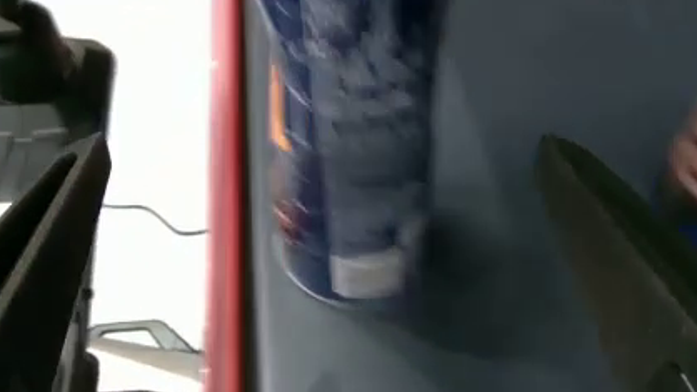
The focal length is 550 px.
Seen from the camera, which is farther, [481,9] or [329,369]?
[481,9]

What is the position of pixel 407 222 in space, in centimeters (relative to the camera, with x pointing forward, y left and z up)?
(19.6, -2.0, -0.9)

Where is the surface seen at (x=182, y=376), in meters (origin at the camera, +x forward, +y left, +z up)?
(0.901, 0.280, -0.303)

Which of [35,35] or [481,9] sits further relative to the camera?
[35,35]

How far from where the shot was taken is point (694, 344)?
3.29 inches

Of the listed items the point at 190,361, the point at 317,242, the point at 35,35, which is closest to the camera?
the point at 317,242

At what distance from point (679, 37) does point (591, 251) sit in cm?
26.9

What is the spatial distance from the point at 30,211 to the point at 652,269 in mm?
105

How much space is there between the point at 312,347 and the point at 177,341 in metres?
0.844

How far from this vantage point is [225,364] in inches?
8.75

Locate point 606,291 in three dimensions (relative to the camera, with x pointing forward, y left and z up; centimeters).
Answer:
(10.5, -4.5, -1.7)

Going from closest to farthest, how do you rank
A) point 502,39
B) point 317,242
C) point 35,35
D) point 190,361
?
point 317,242
point 502,39
point 35,35
point 190,361

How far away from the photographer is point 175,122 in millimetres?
1545

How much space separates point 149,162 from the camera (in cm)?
148.1

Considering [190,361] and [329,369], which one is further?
[190,361]

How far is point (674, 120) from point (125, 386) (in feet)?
2.978

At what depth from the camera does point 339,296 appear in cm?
23.4

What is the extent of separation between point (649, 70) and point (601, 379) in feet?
0.566

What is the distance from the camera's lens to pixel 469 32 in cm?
32.9

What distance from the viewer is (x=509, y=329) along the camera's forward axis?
233 mm

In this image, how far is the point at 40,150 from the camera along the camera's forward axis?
1.570 ft

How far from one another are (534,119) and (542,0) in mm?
95

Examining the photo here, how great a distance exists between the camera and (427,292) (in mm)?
242
